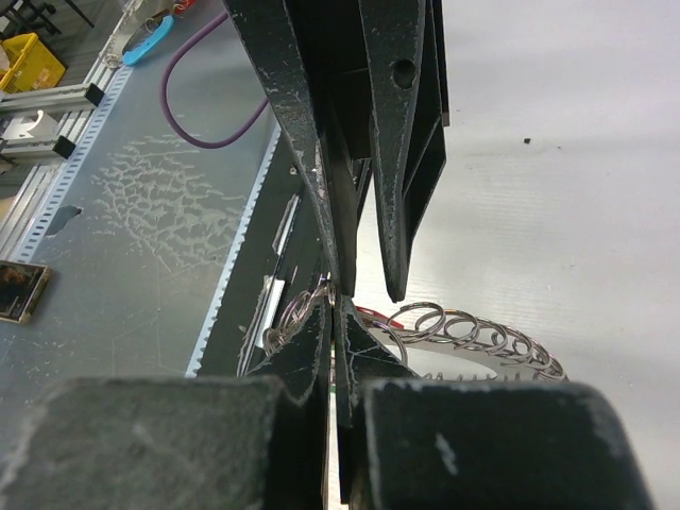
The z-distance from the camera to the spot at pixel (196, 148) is 55.0 centimeters.
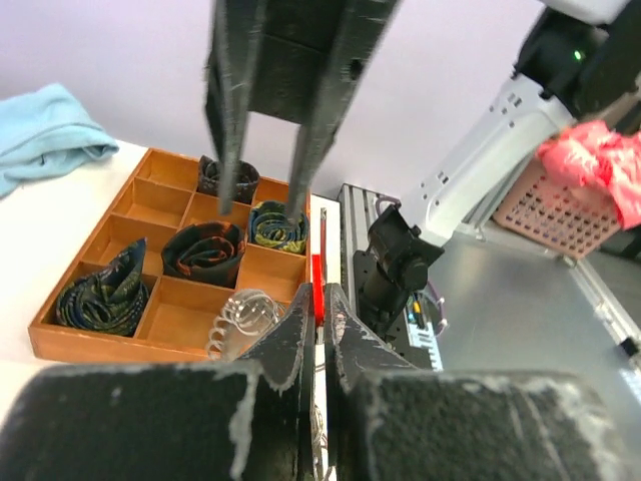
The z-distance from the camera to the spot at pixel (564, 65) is 35.8 centimeters.
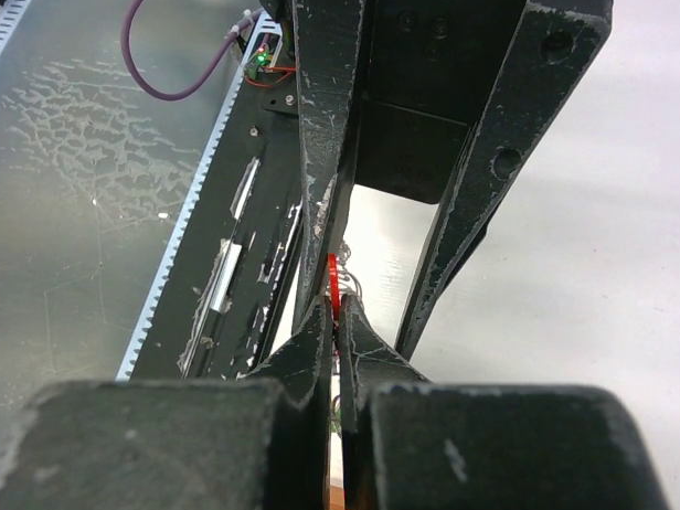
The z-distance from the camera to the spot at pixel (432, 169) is 17.3 centimeters.
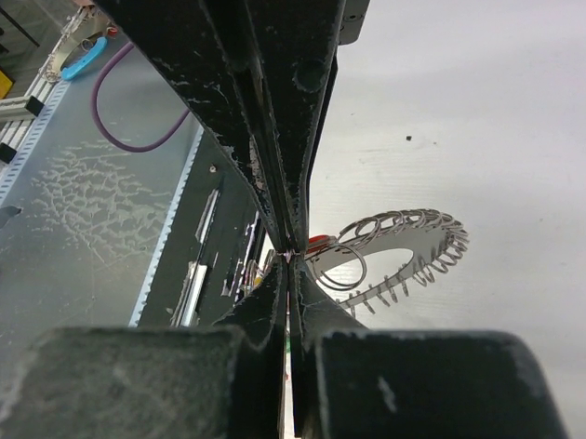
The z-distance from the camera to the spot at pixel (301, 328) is 7.7 centimeters.
